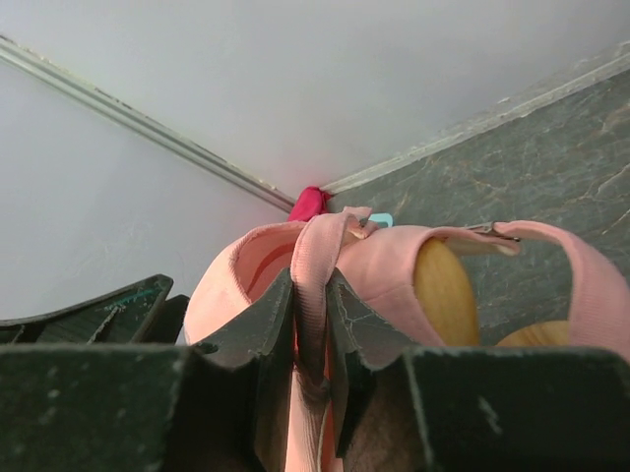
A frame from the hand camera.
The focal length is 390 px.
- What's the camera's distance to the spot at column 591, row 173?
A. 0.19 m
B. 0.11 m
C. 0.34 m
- C
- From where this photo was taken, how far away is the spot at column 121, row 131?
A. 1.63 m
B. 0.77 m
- B
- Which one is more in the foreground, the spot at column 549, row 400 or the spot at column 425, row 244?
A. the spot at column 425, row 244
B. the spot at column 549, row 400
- B
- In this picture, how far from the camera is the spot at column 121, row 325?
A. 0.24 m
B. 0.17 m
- A
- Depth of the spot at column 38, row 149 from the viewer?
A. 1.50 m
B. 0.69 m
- B
